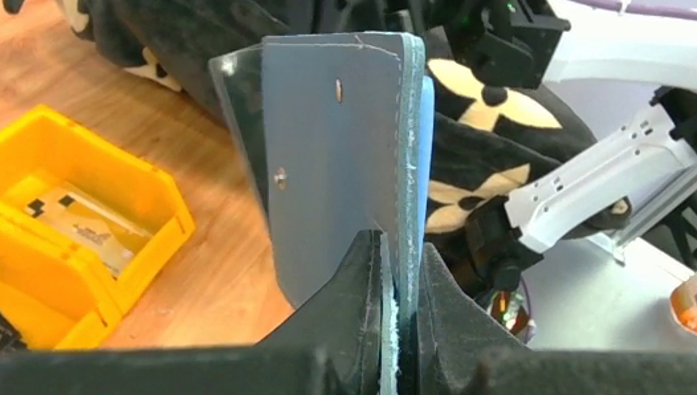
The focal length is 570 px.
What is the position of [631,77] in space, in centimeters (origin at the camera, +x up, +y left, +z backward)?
(9.5, -22.4, -42.9)

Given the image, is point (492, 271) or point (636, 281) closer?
point (492, 271)

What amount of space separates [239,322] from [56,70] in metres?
0.380

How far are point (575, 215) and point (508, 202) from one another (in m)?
0.078

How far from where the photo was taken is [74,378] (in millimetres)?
36

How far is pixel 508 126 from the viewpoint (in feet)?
2.059

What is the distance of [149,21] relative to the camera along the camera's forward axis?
566 mm

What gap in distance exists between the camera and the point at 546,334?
2.449 feet

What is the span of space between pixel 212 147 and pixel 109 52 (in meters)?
0.162

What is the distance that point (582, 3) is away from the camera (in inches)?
16.47

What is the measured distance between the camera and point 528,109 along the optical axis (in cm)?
64.0

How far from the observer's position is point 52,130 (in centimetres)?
56.8

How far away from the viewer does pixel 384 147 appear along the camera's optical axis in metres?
0.135

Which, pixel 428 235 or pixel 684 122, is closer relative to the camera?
pixel 684 122

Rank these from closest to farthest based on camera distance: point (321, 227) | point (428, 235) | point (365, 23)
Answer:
point (321, 227)
point (365, 23)
point (428, 235)

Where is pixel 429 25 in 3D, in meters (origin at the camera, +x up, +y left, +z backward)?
(0.105, -0.050, -0.343)

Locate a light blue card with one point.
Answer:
[426,135]

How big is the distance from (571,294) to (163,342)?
56.7 centimetres
